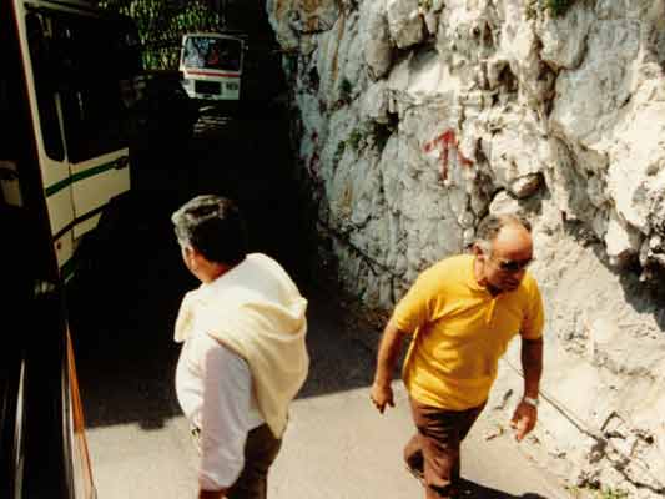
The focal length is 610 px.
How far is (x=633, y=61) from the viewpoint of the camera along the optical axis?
11.9ft

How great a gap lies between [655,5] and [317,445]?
3.64 meters

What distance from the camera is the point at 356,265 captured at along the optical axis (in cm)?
743

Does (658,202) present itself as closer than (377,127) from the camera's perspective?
Yes

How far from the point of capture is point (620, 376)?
389cm

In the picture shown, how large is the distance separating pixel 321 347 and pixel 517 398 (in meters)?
2.19

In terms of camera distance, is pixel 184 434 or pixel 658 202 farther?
pixel 184 434

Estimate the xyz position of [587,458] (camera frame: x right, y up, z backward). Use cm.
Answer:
(169, -139, -405)

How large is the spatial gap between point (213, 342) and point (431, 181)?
4116 millimetres

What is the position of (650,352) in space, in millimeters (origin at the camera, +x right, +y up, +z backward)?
(1937, -627, -3715)

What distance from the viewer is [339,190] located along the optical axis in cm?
793

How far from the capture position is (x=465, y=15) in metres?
5.12

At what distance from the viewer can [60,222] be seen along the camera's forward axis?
5475mm

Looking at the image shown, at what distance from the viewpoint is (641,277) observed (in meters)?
3.68

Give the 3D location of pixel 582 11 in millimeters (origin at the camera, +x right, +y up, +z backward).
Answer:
(1602, 1525, -3916)

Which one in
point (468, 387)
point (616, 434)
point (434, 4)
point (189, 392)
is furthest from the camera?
point (434, 4)

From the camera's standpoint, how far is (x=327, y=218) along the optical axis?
27.8 feet

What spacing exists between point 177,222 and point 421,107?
4117mm

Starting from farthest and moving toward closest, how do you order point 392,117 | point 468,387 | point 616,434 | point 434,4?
1. point 392,117
2. point 434,4
3. point 616,434
4. point 468,387

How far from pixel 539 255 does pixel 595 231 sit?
0.58m

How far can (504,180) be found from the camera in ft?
15.8

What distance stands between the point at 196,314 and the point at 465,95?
3.70 meters
